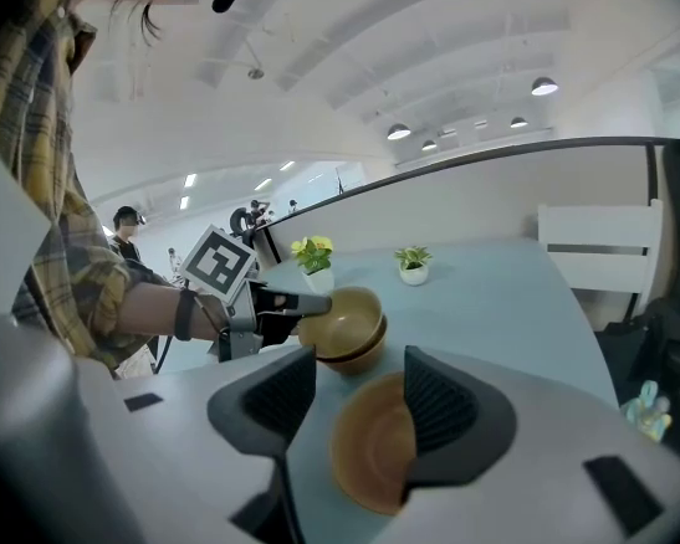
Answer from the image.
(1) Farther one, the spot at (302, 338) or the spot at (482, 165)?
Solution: spot at (482, 165)
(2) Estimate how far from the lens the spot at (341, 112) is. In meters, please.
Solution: 3.605
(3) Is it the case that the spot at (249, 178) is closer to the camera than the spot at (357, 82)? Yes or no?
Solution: No
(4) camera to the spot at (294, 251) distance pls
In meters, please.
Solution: 0.467
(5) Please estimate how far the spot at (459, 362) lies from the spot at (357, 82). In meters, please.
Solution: 4.644
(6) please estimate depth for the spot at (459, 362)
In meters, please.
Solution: 0.068
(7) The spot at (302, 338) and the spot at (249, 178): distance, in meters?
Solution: 5.471
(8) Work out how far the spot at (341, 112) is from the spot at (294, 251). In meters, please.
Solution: 4.895
